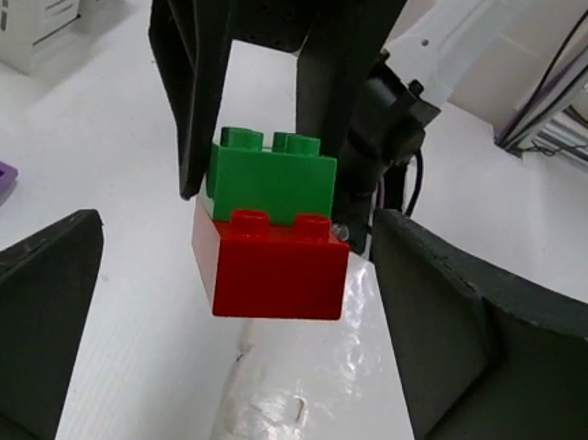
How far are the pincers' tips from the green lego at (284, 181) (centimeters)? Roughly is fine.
2cm
